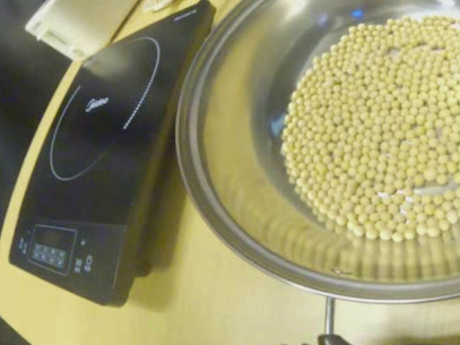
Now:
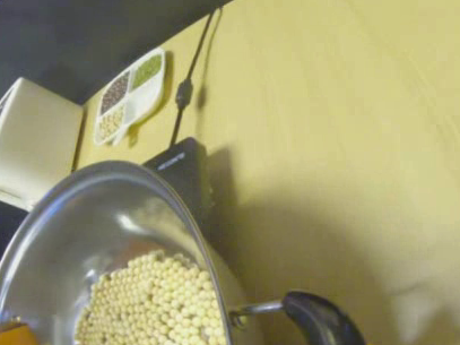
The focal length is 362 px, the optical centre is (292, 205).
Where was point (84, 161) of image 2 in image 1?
[130, 23]
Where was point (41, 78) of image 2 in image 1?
out of view
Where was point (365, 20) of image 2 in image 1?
out of view
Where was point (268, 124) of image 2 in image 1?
hidden
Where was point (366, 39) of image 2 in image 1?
out of view
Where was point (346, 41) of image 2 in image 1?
out of view
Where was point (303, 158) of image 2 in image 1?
hidden
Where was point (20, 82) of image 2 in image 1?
out of view
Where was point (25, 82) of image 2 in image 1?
out of view
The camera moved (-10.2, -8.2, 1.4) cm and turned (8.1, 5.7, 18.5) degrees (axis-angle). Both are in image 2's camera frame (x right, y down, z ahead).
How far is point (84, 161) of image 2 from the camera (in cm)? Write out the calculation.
Same point in image 1: (130, 23)
Lens distortion: too large to triangulate
Estimated depth ≈ 53.9 cm
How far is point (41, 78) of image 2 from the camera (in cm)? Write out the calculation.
Same point in image 1: out of view, so can't triangulate
Estimated depth ≈ 51.2 cm
